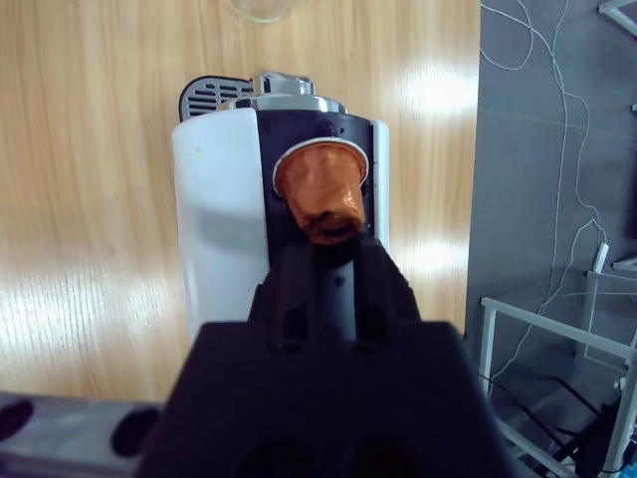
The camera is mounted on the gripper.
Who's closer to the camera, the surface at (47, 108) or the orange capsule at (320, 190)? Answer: orange capsule at (320, 190)
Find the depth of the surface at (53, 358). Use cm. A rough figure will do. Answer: 26
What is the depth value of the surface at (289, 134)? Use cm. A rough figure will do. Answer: 11
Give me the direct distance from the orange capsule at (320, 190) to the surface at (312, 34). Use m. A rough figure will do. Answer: 0.31
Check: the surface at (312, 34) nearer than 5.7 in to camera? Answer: no
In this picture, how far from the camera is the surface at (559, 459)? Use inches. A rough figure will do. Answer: 85
